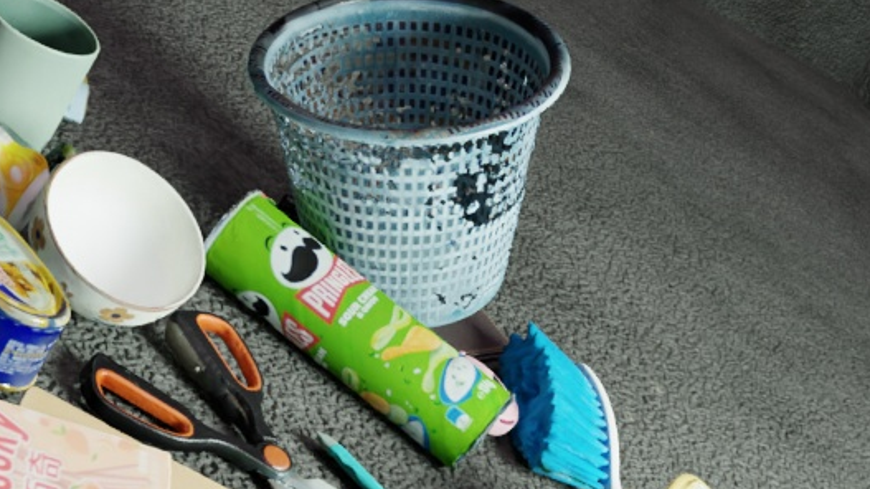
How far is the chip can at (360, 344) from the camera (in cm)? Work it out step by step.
Edges: (222, 215), (501, 434)
Real size parallel to the image plane ≈ 24.8 cm
Size in pixels = √((501 − 222)² + (434 − 215)²) = 355 px
Focal length ≈ 1510 px
Depth = focal length × real size / size in pixels = 1510 × 24.8 / 355 = 105.5 cm
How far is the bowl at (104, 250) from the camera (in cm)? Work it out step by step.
Edges: (27, 239), (203, 239)
Real size parallel to the image plane ≈ 10.9 cm
Size in pixels = 203 − 27 = 176 px
Depth = focal length × real size / size in pixels = 1510 × 10.9 / 176 = 93.5 cm
